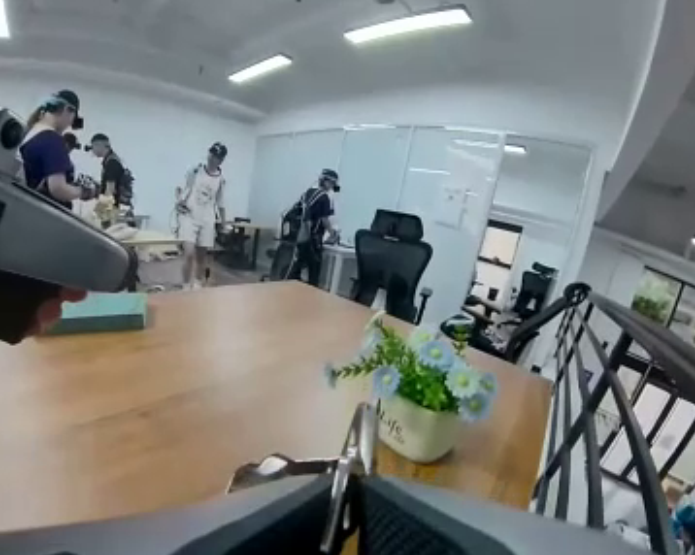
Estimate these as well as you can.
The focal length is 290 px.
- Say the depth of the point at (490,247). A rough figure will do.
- Approximately 5.1 m.
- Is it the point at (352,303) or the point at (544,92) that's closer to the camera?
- That would be the point at (352,303).
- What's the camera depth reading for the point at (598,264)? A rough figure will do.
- 4.0 m or so.
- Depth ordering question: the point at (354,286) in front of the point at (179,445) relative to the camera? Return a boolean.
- false
